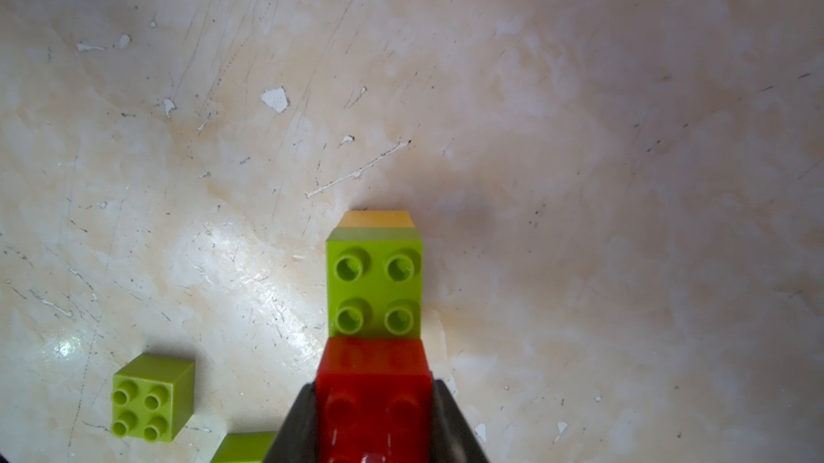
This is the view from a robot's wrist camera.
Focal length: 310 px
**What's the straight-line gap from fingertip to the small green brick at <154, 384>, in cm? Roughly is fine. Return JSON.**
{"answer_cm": 13}

